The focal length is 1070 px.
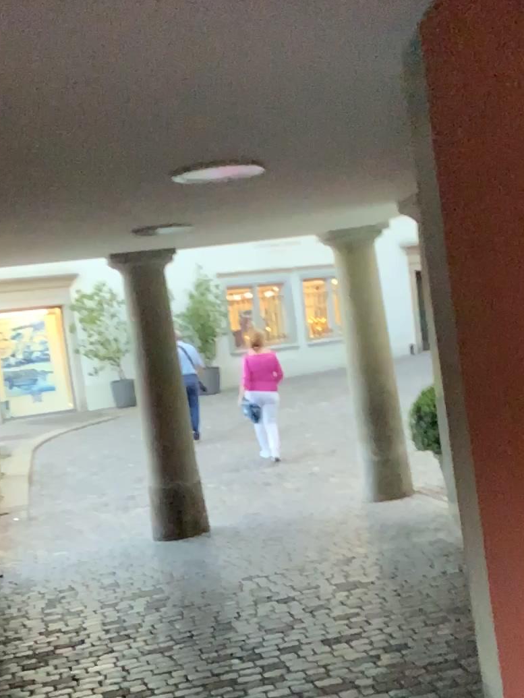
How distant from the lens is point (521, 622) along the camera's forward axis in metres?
2.29

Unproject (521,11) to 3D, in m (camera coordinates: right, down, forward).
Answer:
(0.43, -0.55, 1.78)

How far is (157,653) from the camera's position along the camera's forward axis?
16.0ft

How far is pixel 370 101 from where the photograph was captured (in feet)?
10.8

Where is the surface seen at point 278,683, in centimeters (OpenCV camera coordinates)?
(7, 135, 423)

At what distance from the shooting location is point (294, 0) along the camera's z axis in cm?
222

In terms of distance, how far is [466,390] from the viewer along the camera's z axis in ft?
8.28

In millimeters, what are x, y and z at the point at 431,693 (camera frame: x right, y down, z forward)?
(628, 1284, 3883)

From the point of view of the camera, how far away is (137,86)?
2.84 metres

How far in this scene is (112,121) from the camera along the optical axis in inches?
128

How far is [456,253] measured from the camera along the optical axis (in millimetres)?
2427

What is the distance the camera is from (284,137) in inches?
152
